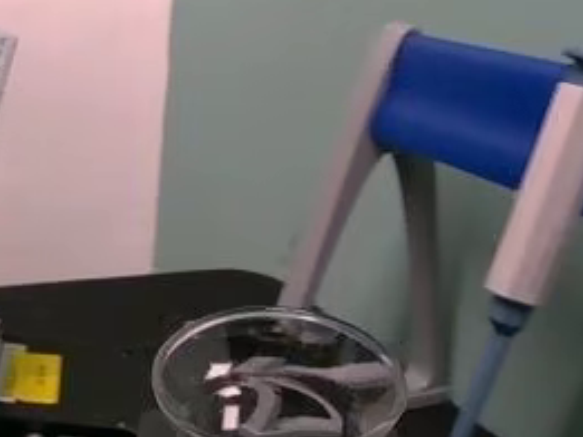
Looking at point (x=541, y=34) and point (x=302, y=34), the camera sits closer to point (x=541, y=34).
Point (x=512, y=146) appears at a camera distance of 18.0 inches.
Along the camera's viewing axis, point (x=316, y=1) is 31.2 inches out.
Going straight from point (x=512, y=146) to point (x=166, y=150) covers 27.7 inches.
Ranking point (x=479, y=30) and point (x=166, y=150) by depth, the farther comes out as point (x=166, y=150).
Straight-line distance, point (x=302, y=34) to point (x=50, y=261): 19.1 inches.
